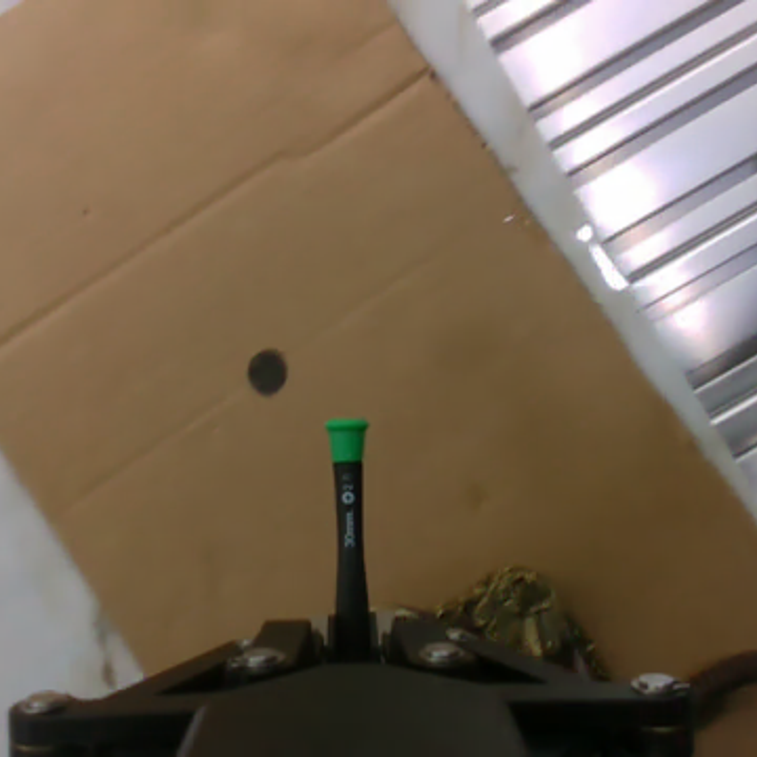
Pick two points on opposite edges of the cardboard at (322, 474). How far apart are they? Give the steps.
True span ≈ 29.0 cm
Endpoints: (115, 620), (585, 291)
Span in the image = √((585 - 115)² + (620 - 291)²) = 574 px
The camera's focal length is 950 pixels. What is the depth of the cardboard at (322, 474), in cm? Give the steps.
Depth = focal length × true span / span in the image = 950 × 29.0 / 574 = 48.0 cm
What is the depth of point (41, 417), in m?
0.49
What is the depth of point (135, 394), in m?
0.48
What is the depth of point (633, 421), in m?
0.48
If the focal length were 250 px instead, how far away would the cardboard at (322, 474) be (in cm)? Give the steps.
Depth = focal length × true span / span in the image = 250 × 29.0 / 574 = 12.6 cm
